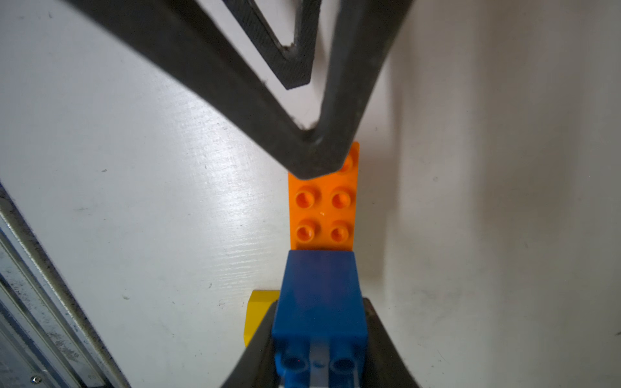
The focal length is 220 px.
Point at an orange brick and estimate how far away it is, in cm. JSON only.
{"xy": [322, 198], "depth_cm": 9.7}
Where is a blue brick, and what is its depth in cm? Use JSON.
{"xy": [320, 334], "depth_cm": 6.8}
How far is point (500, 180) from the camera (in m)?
0.162
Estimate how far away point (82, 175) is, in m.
0.161
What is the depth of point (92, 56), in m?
0.136
